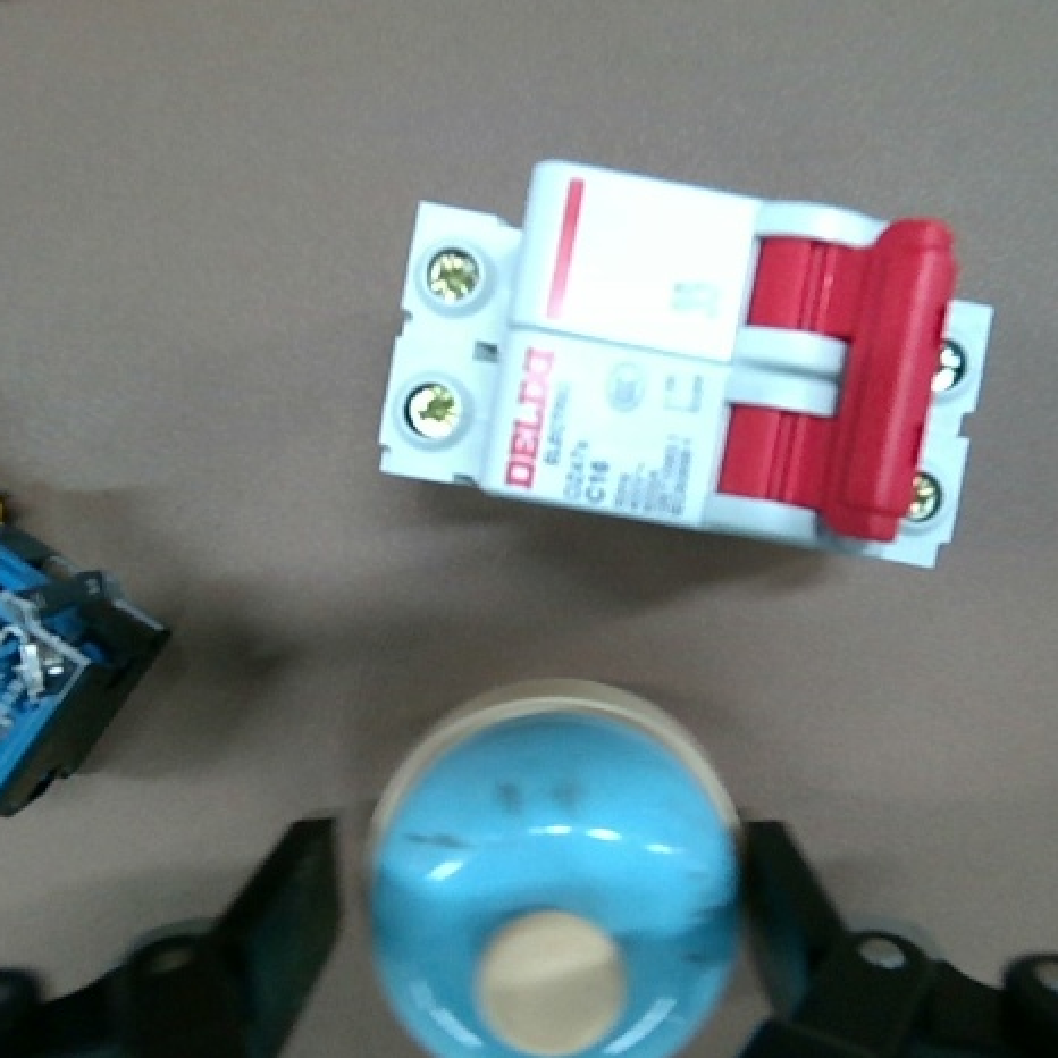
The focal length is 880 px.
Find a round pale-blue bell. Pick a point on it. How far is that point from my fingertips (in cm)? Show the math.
Where the fingertips would meet: pixel (537, 850), depth ≈ 16.4 cm
Round pale-blue bell: pixel (550, 875), depth ≈ 12.1 cm
Forward = object depth − fingertip depth = 12.1 − 16.4 = -4.3 cm
Right of the fingertips ≈ 0.5 cm
Down from the fingertips ≈ -1.2 cm
Straight-line distance = √(forward² + right² + down²) = √((-4.3)² + 0.5² + (-1.2)²) = 4.5 cm
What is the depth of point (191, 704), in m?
0.15
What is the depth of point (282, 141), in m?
0.15
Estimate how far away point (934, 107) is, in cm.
15.4
